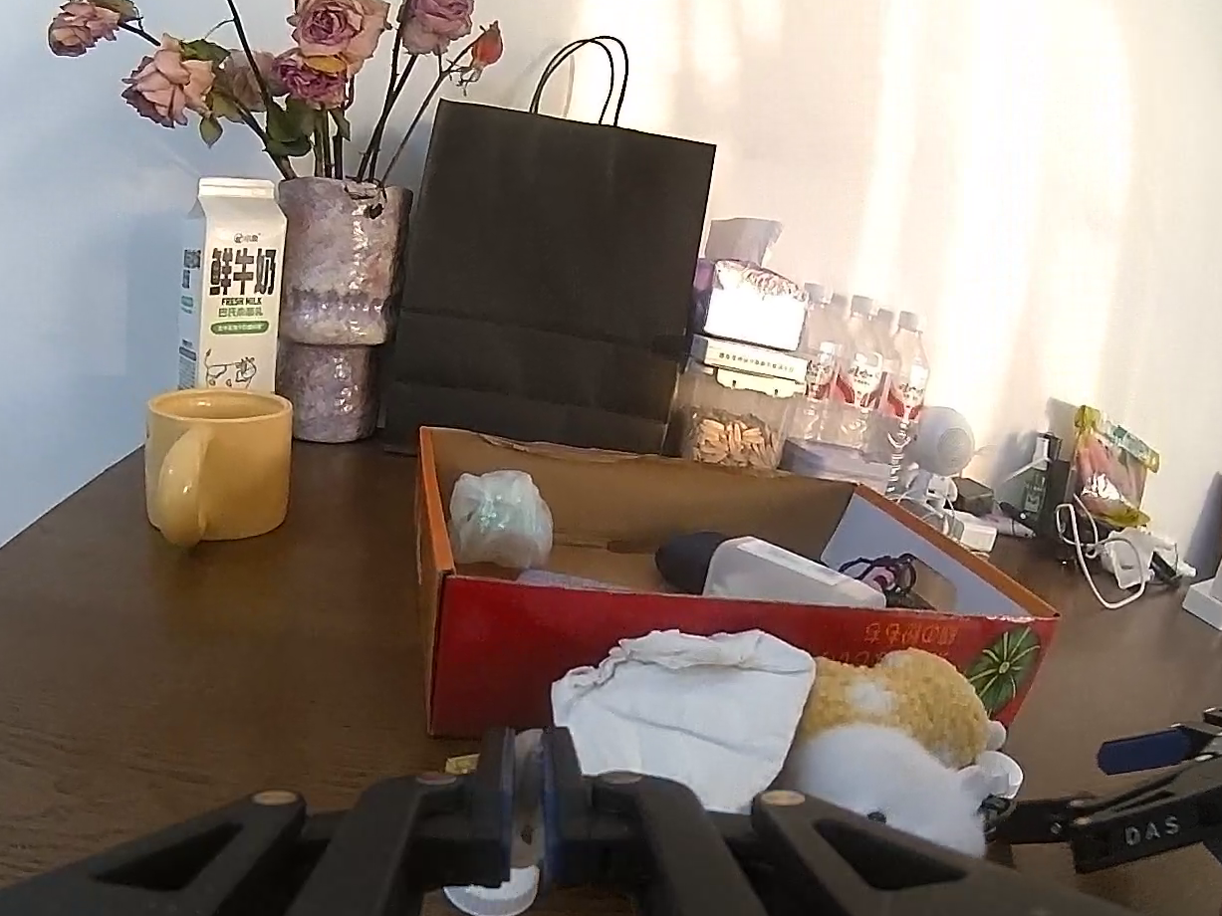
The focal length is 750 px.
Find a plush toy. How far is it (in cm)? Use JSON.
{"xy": [895, 740], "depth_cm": 22.8}
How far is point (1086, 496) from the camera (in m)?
0.810
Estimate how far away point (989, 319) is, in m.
0.764
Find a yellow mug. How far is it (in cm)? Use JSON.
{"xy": [215, 447], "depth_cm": 40.1}
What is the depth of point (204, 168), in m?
0.650
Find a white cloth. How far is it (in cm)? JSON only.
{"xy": [702, 713], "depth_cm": 23.5}
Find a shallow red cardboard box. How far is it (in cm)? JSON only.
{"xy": [503, 641], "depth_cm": 27.3}
